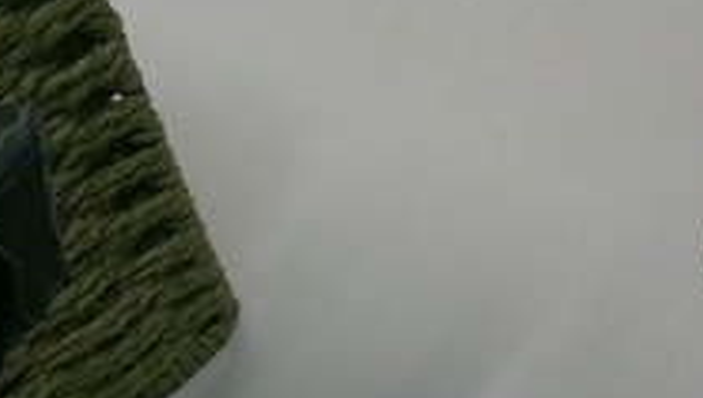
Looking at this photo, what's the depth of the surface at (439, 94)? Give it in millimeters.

246 mm.

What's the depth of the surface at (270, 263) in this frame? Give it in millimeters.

202 mm.

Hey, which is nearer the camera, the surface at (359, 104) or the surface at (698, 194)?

The surface at (698, 194).

